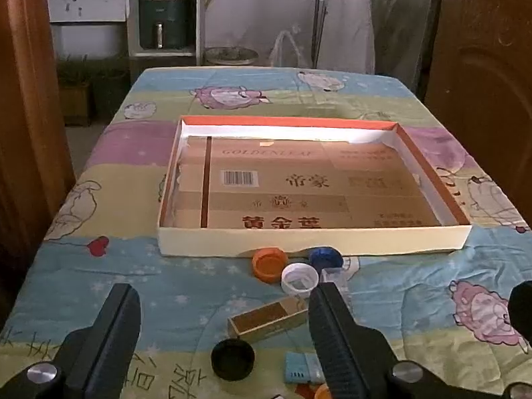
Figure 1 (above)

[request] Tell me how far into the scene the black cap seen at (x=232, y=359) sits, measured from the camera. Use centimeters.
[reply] 26.6 cm
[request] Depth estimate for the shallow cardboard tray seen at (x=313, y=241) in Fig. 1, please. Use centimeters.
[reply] 35.3 cm
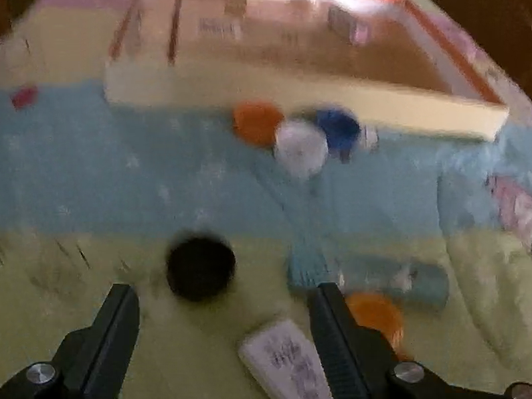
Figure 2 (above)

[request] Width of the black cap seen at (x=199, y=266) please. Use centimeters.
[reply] 3.0 cm
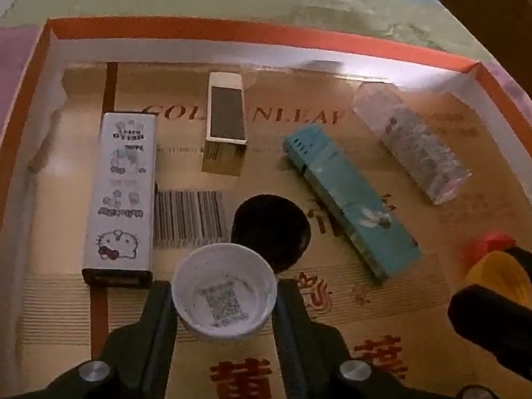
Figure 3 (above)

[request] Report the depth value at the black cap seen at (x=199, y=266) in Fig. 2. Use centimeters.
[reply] 17.2 cm
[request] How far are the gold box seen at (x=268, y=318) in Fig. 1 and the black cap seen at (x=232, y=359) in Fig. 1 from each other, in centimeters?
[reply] 4.3 cm
